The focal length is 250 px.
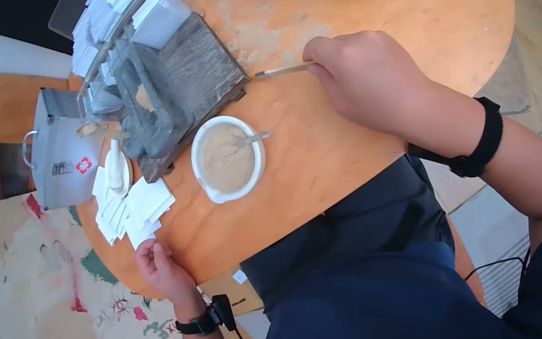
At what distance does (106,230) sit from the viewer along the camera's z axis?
18.13 inches

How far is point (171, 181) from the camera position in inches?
15.29

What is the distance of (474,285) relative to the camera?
1.275 ft

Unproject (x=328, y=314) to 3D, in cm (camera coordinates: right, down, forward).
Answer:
(6.3, 17.8, 25.4)

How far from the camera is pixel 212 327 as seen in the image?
358mm

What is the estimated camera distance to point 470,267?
42.2 centimetres

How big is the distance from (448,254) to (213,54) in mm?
498

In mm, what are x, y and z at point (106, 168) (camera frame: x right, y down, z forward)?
(-341, 3, 424)

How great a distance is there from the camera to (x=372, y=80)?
0.503 feet

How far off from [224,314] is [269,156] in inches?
12.04

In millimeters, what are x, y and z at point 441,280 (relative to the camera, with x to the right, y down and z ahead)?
(218, 153, 242)

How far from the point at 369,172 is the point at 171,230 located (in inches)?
13.25

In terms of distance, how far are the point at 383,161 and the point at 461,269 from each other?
446mm

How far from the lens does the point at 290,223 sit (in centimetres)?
31.2

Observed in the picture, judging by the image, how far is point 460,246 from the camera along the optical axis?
42.0 cm

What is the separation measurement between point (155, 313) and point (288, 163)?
123.4 cm

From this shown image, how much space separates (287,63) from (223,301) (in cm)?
40.8

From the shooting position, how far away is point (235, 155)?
29.3cm
